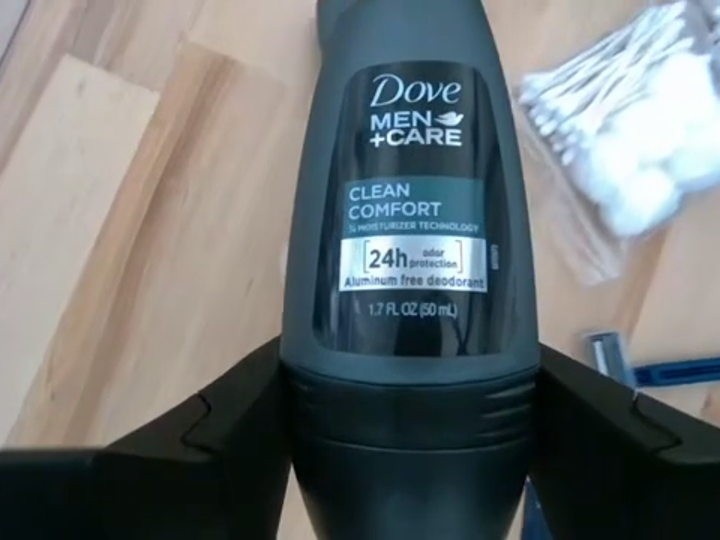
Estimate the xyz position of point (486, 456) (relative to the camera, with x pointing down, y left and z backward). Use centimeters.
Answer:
(3.0, -2.0, -7.7)

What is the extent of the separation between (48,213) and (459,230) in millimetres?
180

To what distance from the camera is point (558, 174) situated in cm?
21.4

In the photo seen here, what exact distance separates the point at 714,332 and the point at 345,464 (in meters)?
0.225

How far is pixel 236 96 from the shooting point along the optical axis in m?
0.202

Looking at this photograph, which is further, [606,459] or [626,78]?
[626,78]

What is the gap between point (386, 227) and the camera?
8.0 centimetres

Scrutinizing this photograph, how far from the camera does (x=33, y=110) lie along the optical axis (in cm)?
19.2

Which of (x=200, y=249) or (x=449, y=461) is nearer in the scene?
(x=449, y=461)

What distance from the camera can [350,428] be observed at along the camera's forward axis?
0.256ft

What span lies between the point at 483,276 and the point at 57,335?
0.588 feet

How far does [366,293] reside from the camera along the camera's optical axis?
0.259 ft

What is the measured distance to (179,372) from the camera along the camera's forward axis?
0.638ft

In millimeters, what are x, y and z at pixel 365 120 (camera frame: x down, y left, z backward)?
(-26, -1, -84)

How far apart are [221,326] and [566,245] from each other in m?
0.154

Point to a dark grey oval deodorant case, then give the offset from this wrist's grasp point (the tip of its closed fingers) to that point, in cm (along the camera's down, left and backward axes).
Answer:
(410, 195), offset (-3.2, 0.2, 3.0)

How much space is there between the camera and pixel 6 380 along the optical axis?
0.186 meters

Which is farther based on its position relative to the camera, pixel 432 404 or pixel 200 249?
pixel 200 249
